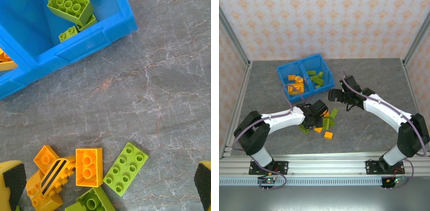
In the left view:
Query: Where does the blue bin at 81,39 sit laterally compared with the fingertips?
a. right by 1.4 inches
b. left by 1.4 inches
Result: b.
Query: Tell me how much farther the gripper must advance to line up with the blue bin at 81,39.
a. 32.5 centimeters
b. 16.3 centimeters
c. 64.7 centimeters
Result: b.
